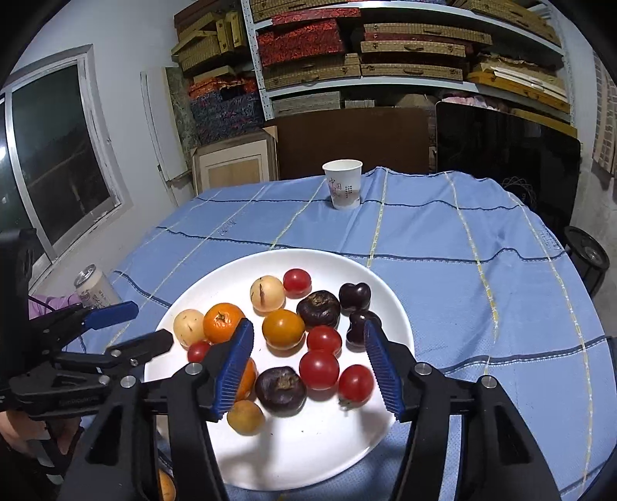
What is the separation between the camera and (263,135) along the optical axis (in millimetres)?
1205

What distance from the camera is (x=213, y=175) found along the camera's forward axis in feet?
4.544

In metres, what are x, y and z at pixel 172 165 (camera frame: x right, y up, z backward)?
(-0.928, 0.660, -1.310)

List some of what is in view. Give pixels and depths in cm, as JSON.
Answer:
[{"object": "chestnut", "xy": [280, 390], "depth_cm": 16.5}, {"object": "tomatoes", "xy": [319, 369], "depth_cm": 16.8}, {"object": "plate", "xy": [339, 455], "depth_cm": 12.1}]

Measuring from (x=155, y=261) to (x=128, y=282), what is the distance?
73 millimetres

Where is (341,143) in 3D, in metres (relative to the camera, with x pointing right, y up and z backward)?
(0.166, 0.633, -1.145)

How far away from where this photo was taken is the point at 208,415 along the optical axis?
60 millimetres

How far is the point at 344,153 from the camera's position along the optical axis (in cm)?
116.8

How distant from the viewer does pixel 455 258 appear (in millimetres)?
287

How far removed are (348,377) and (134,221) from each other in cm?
150.1

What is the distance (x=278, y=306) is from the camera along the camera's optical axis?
24.6 centimetres

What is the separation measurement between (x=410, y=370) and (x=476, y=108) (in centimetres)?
126.1

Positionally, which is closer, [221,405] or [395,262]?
[221,405]

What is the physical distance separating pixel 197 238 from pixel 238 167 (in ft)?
3.398

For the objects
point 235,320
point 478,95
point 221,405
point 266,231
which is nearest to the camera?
point 221,405

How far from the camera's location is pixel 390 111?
3.198 ft

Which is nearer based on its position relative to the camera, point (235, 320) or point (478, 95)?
point (235, 320)

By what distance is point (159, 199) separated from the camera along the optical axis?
127.9 cm
